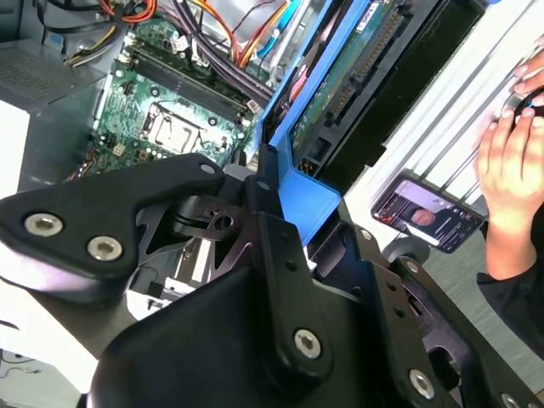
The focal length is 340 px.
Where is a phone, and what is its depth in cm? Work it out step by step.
Location: (418, 212)
Edges: (416, 235), (439, 193)
Size in pixels = √((439 - 416)² + (235 - 193)²) = 48 px
Physical size ≈ 7.4 cm
Distance from the camera = focal length × physical size / size in pixels = 340 × 7.4 / 48 = 52.4 cm
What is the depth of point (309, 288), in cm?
7.9
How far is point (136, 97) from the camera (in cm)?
39.9
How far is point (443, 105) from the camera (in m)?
0.423
